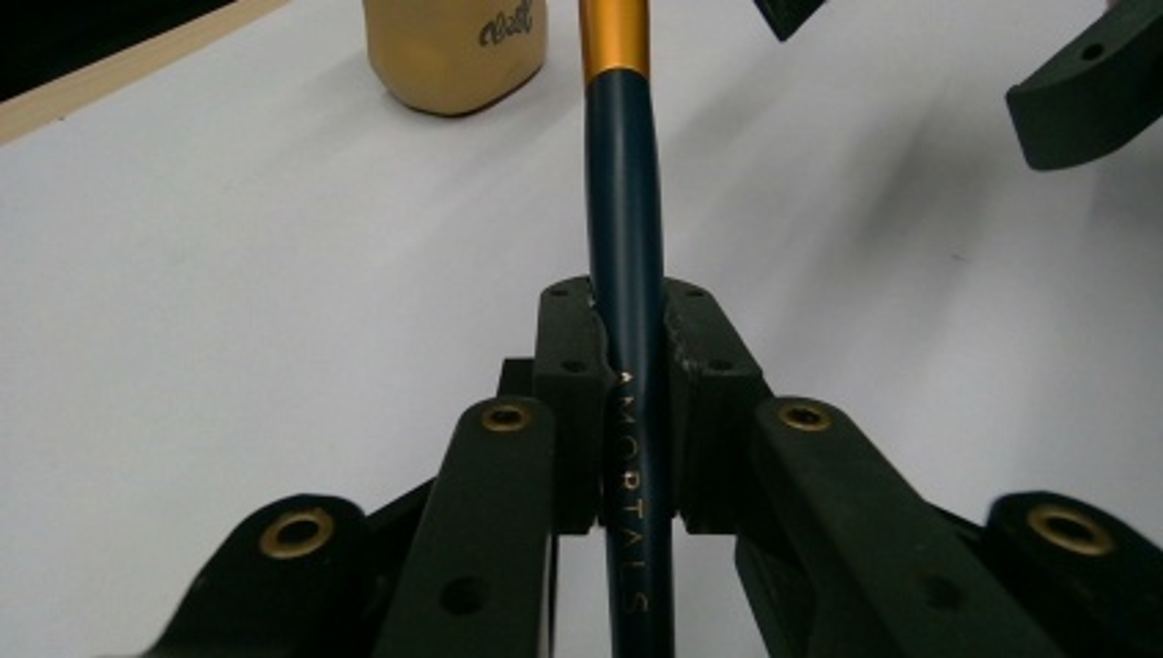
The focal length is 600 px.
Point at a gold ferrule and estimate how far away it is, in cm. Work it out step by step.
Pixel: (615, 31)
Opposite edges: (582, 41), (648, 41)
Size in pixels = 648 - 582 = 66 px
Real size ≈ 1.2 cm
Distance = focal length × real size / size in pixels = 600 × 1.2 / 66 = 10.9 cm
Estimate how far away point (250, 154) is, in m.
0.259
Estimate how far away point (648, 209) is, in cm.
8.9
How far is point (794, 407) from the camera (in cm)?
7.3
